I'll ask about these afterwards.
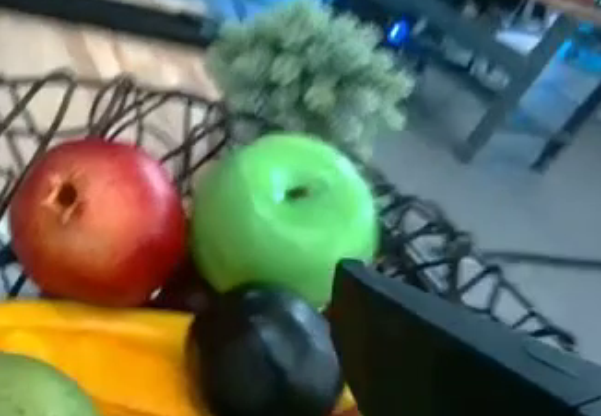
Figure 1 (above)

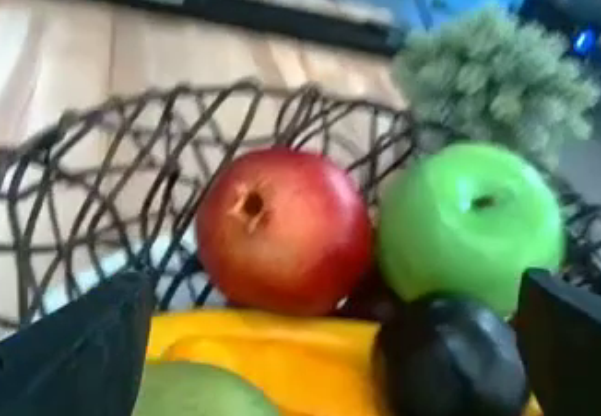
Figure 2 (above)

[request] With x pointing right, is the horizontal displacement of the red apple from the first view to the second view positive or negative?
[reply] positive
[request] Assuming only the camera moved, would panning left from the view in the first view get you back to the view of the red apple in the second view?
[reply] yes
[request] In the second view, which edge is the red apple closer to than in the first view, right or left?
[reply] right
